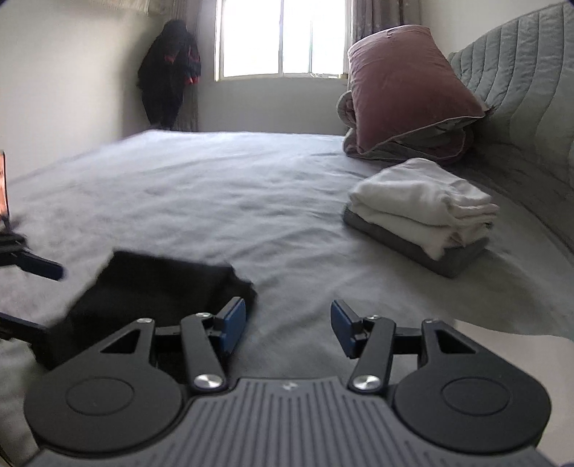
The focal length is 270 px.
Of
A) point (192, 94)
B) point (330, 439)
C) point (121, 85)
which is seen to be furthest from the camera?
point (192, 94)

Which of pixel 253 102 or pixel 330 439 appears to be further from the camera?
pixel 253 102

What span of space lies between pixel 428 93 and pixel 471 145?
336 mm

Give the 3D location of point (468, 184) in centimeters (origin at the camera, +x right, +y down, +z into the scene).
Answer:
(26.9, -7.4, 33.0)

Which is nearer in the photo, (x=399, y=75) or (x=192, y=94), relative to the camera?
(x=399, y=75)

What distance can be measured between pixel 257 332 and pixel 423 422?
0.18m

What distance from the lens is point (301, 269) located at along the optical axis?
298 mm

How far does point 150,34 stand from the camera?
1979 mm

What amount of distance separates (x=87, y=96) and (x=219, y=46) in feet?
4.84

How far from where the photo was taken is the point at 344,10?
1933 mm

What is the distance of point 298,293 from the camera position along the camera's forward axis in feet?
0.85

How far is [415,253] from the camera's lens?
11.93 inches

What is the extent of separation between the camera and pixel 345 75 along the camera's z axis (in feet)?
7.20

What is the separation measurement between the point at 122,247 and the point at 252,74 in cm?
266.5

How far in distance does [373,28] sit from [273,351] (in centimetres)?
261.1

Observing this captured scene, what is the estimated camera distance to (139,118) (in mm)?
2268

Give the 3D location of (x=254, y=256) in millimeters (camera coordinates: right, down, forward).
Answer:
(-38, 28, 320)

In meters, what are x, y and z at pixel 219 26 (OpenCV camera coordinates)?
(-0.727, -2.211, 2.192)

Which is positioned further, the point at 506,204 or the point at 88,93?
the point at 88,93

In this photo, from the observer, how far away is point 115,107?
1926mm

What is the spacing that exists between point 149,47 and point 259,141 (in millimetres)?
2174

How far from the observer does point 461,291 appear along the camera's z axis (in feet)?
0.82

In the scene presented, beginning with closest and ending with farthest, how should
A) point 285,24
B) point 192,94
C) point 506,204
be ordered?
1. point 506,204
2. point 285,24
3. point 192,94
